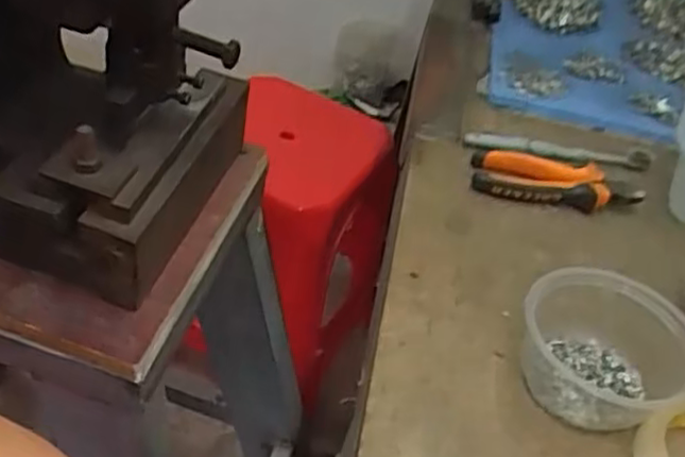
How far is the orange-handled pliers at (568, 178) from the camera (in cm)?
67.3
